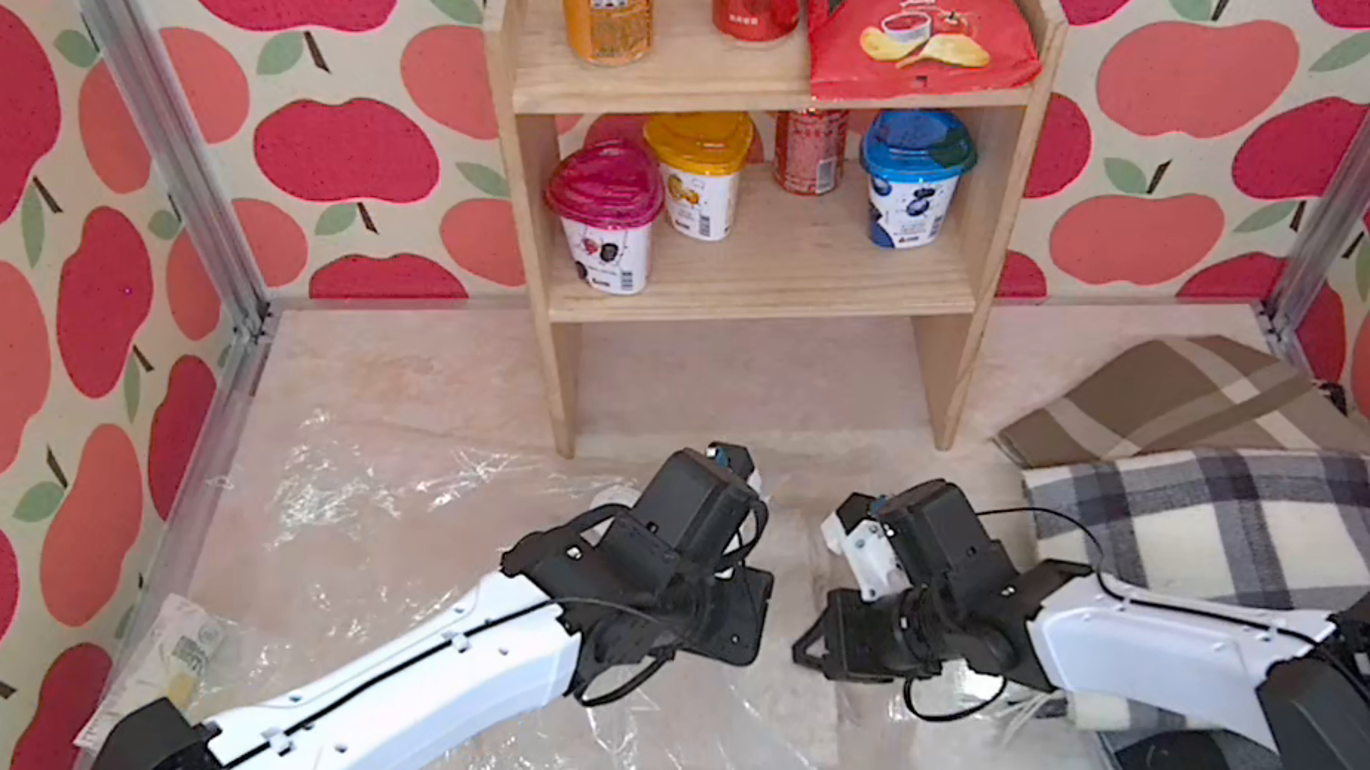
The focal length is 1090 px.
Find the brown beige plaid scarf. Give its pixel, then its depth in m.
(1189, 387), 1.100 m
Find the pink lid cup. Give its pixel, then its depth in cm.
(604, 196), 87.6 cm
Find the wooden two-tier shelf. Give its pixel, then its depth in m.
(791, 264), 0.982 m
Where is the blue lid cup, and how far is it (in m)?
(915, 162), 0.925 m
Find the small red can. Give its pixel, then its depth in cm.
(811, 149), 98.0 cm
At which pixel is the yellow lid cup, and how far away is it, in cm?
(701, 158), 92.4 cm
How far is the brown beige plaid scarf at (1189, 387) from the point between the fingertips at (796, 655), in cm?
50.7
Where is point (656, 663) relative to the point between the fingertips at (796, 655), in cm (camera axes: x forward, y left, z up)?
-18.1, 10.9, 3.6
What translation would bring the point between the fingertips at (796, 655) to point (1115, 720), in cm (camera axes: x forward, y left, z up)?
-5.4, -24.8, -3.9
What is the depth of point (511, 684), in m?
0.54
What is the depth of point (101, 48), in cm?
98.7
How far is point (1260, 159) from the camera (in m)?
1.14
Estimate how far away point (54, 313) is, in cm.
90.5
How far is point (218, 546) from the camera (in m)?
1.04
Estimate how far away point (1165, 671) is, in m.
0.59
